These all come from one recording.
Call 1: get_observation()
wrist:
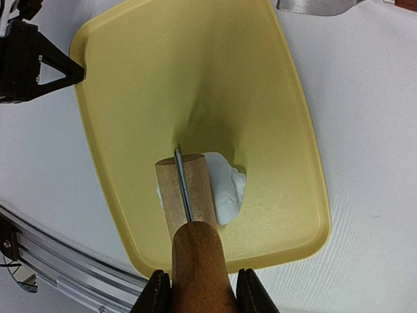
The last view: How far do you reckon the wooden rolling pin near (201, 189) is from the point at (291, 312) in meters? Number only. 0.202
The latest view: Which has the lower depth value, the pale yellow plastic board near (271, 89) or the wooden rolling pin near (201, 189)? wooden rolling pin
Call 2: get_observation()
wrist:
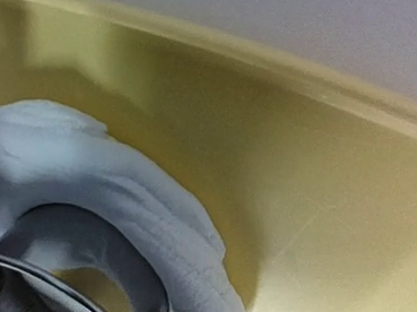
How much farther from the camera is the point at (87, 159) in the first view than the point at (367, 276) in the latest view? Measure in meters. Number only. 0.147
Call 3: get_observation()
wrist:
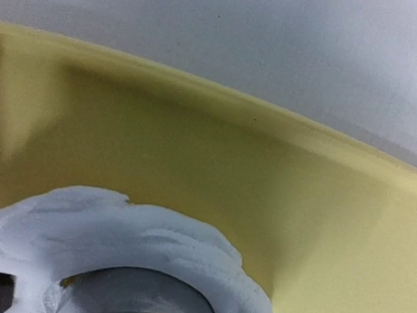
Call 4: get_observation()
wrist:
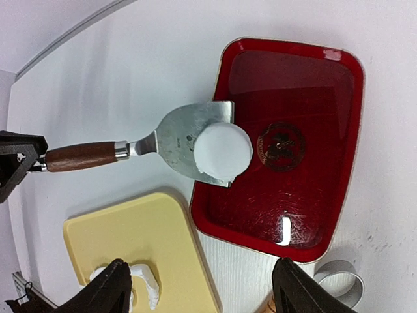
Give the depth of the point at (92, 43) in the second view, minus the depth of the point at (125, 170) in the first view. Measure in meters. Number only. -0.153
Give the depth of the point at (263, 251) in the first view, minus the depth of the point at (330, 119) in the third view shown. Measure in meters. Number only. 0.137
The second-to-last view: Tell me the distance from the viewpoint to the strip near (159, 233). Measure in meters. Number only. 0.091
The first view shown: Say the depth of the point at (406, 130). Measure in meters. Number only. 0.187
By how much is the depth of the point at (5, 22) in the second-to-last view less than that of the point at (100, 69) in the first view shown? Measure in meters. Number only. 0.144
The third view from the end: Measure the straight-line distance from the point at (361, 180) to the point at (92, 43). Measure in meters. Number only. 0.067
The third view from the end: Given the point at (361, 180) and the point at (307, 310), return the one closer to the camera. point at (361, 180)
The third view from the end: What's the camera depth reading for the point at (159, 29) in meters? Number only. 0.077
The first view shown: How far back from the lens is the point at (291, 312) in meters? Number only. 0.239
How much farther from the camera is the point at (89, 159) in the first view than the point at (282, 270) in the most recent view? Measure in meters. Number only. 0.155
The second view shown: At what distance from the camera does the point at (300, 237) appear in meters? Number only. 0.093
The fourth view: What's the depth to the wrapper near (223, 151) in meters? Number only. 0.192
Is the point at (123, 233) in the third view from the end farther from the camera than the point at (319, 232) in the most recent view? no
